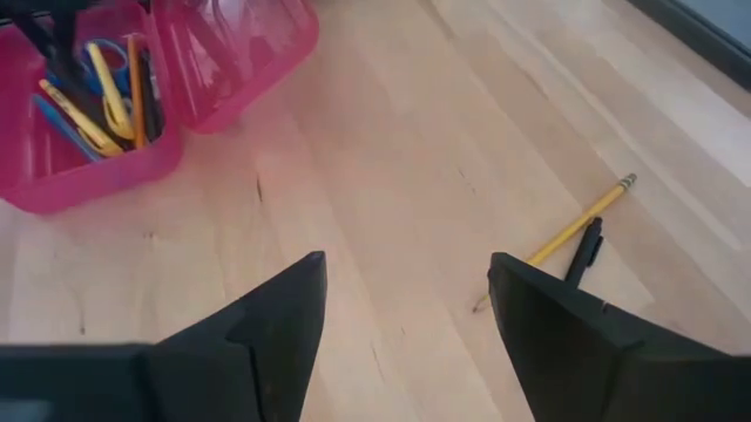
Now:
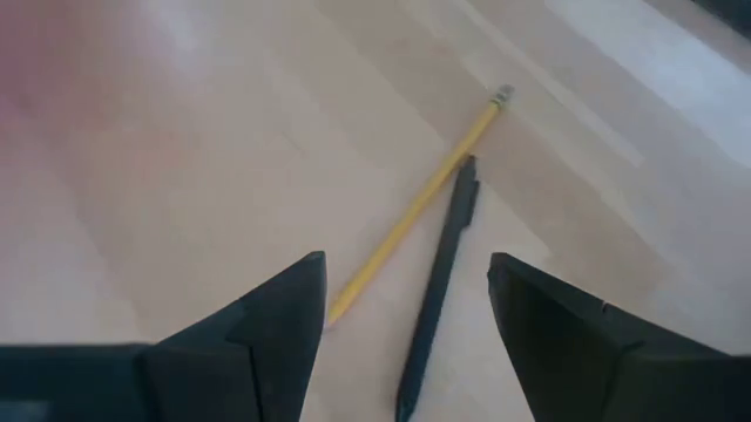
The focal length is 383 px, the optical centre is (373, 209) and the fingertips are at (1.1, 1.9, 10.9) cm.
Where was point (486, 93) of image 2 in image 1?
[615, 178]
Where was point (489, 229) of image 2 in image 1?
[606, 272]
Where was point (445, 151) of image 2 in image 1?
[578, 212]
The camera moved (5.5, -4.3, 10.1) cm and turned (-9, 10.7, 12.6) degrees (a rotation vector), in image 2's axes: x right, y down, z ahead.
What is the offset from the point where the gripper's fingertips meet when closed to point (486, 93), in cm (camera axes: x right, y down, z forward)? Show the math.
In image 1: (615, 178)
Lens distortion: small, but there's too little parallax to triangulate reliably
Depth by eye ~ 24.2 cm
Right of the camera = (x - centre x) * depth / focal length = (486 - 373) * 24.2 / 383 = 7.1 cm
Down from the camera = (y - centre y) * depth / focal length = (93 - 209) * 24.2 / 383 = -7.3 cm
Offset = (right, down, depth) - fingertips = (7.1, -7.3, 24.2) - (1.1, 1.9, 10.9) = (6.0, -9.2, 13.3) cm
Between the fingers? no
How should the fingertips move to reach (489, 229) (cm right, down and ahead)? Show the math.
In image 1: (606, 272)
Lens distortion: small
With the camera's turn undone = (606, 272) rotated by (9, -10.7, -12.6) degrees = (518, 169)
Disparity in y = 169 - 229 = -60 px
Pixels from centre = 169 - 209 = -40 px
Depth = (focal length * move down - pixels from centre * move ahead) / disparity = (383 * (-4.3) - (-40) * 10.1) / (-60) = (-1646.9 - (-404)) / (-60) = -1242.9 / (-60) = 20.7 cm
Right of the camera = (x - centre x) * depth / focal length = (489 - 373) * 20.7 / 383 = 6.3 cm
Down from the camera = (y - centre y) * depth / focal length = (229 - 209) * 20.7 / 383 = 1.1 cm
Offset = (right, down, depth) - fingertips = (6.3, 1.1, 20.7) - (1.1, 1.9, 10.9) = (5.2, -0.8, 9.8) cm
Between the fingers? no
